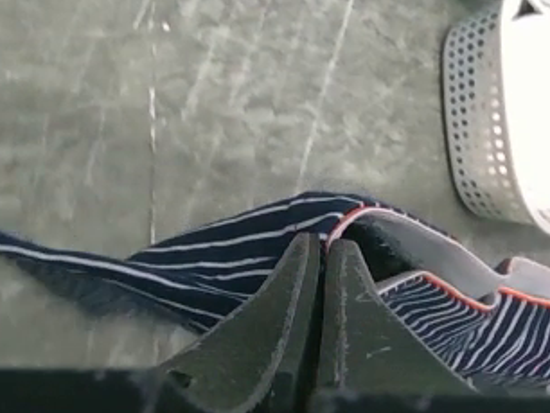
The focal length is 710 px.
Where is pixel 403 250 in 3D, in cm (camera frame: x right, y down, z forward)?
(3.5, 1.2, 18.8)

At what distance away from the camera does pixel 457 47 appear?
0.630 meters

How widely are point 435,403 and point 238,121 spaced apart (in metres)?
0.462

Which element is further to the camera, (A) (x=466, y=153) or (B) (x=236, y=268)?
(A) (x=466, y=153)

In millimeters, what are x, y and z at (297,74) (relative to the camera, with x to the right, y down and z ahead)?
(18, -100, 528)

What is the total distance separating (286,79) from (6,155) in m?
0.212

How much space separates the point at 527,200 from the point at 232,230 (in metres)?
0.448

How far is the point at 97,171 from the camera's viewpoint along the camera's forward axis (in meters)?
0.418

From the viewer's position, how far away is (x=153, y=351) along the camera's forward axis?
1.431 feet

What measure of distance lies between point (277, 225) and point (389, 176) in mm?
420

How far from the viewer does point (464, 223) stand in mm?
663

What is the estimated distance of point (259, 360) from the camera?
0.278 ft

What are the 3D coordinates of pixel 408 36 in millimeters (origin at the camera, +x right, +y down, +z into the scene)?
(122, -155, 625)

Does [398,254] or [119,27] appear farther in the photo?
[119,27]

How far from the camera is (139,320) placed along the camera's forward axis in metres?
0.431

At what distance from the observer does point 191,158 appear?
461mm

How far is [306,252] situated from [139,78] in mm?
332

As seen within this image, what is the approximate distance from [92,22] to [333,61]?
0.203 m

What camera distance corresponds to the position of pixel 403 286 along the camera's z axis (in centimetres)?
19.2

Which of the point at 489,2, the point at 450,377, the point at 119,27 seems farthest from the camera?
the point at 489,2

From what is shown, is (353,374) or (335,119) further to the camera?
(335,119)

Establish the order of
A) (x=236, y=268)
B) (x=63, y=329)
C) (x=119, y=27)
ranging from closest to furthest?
(x=236, y=268), (x=63, y=329), (x=119, y=27)

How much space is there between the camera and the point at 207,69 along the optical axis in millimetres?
473
